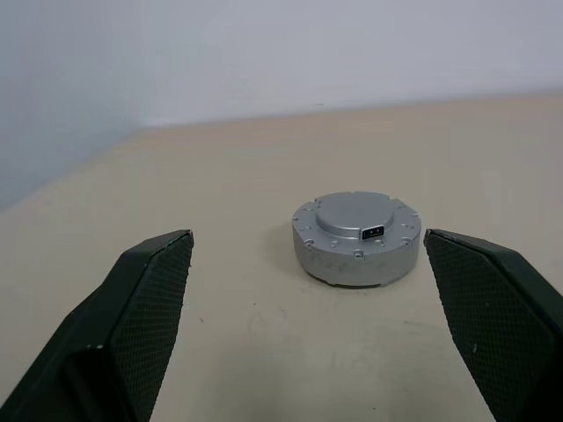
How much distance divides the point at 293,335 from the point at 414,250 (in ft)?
0.313

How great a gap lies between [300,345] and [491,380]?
12.5cm

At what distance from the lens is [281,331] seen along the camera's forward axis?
0.197m

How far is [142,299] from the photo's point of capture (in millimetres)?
66

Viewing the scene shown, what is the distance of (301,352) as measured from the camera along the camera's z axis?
0.182 metres

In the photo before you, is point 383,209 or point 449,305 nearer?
point 449,305

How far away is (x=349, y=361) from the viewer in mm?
172

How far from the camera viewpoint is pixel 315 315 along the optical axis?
20.6 centimetres

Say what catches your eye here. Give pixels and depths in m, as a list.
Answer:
- lid (355, 216): 0.228 m

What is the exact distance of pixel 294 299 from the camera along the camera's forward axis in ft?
0.723

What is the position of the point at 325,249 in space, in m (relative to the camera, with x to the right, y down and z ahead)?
(0.027, 0.023, 0.214)

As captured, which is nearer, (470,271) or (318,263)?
(470,271)

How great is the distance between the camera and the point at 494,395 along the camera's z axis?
2.78 inches

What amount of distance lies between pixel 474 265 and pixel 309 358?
0.121m

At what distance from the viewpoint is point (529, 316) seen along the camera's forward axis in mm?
62

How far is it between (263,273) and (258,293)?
20 millimetres

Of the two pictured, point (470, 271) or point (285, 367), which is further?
point (285, 367)

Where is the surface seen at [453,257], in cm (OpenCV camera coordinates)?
(4.4, 1.1, 8.8)
